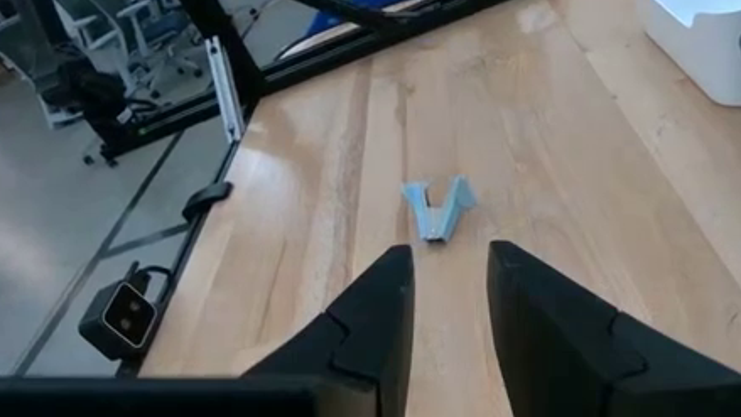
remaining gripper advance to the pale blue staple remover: 11 in.
